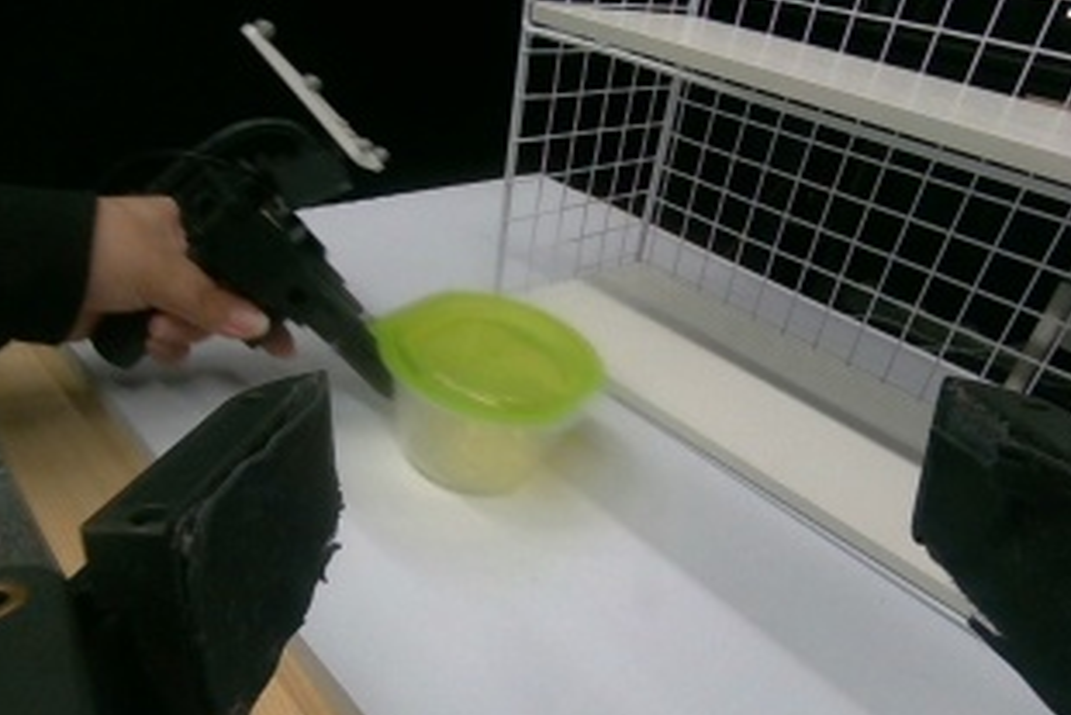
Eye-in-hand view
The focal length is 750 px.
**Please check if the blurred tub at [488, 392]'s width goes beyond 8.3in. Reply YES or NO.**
NO

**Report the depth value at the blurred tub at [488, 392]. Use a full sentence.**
The camera sees the blurred tub at [488, 392] at a depth of 33.9cm.

